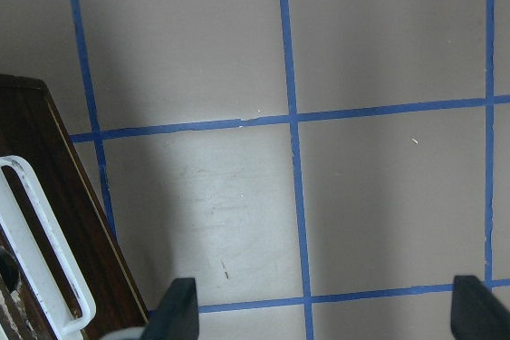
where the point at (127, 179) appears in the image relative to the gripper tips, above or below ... above
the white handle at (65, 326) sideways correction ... left: 21.8cm
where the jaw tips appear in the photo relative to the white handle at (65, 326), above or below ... above
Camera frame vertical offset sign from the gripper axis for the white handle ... down
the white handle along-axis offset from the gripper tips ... 18.8cm
